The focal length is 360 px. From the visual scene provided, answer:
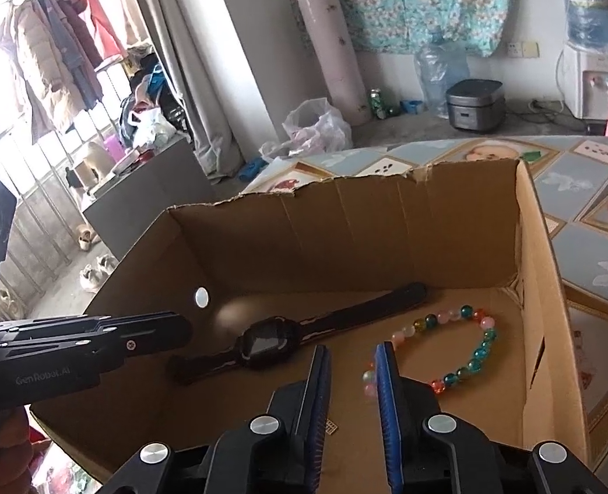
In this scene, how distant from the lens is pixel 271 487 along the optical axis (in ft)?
0.209

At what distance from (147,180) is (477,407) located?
1.478 metres

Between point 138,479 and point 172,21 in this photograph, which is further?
point 172,21

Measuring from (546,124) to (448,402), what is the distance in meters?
1.652

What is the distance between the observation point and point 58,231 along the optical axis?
2.066 meters

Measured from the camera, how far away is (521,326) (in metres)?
0.215

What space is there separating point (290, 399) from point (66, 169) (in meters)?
2.164

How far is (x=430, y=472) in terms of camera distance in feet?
0.202

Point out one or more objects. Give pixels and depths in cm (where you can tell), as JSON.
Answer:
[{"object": "bracelet", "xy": [462, 347]}, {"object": "watch", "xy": [264, 341], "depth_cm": 28.2}]

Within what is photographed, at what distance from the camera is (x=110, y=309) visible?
25.2cm

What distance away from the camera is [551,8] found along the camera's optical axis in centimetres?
114.2

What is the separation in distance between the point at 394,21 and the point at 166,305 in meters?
1.883

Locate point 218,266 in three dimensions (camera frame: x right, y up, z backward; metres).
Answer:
(-0.083, -0.018, -0.342)

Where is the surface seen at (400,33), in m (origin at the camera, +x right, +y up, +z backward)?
(0.472, 1.152, -1.623)

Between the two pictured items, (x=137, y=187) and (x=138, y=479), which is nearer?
(x=138, y=479)

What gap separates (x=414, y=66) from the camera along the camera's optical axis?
5.620ft

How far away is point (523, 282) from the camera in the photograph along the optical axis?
211mm
